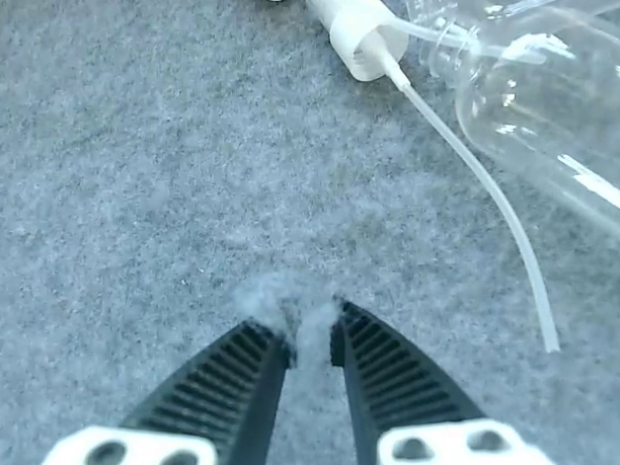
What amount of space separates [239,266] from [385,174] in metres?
0.062

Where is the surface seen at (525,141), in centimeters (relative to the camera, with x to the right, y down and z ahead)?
(6.6, -2.8, 14.1)

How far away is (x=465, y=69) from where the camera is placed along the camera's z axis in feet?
0.499

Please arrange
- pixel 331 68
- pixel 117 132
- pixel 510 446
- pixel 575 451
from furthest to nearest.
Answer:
pixel 117 132, pixel 331 68, pixel 575 451, pixel 510 446

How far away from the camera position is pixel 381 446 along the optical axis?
0.077 m

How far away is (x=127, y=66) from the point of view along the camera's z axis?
21.0 centimetres

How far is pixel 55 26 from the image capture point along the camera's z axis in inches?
9.24

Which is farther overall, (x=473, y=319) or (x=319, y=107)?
(x=319, y=107)

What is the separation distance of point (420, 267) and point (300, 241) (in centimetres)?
4.3

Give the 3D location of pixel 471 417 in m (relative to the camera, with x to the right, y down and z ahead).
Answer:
(0.030, 0.034, 0.085)

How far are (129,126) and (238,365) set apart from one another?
0.137 meters

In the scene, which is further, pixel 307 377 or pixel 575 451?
pixel 307 377

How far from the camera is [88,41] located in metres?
0.223

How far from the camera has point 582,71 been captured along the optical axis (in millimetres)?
139

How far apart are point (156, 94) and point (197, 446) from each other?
163 mm

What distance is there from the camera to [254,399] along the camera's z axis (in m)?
0.099

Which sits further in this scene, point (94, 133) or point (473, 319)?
point (94, 133)

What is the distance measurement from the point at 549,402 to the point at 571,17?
0.117 m

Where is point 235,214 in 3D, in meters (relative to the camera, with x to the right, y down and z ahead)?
(-0.028, -0.007, 0.173)

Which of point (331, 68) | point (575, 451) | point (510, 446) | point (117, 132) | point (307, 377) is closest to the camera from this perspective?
point (510, 446)

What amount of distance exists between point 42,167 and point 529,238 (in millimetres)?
209

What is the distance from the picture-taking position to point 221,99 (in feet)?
0.613

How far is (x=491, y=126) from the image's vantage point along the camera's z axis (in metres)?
0.145
